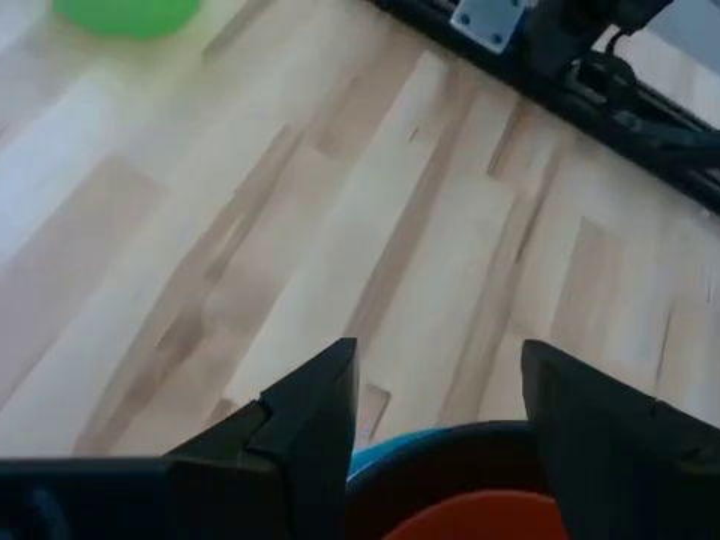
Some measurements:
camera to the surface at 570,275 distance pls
~0.353 m.
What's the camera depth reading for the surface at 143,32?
~0.333 m.
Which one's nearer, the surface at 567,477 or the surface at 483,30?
The surface at 567,477.
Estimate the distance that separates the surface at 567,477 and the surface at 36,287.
~0.281 m.
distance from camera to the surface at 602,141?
~0.406 m.
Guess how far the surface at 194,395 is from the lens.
~0.268 m.
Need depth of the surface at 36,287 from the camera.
~0.269 m.
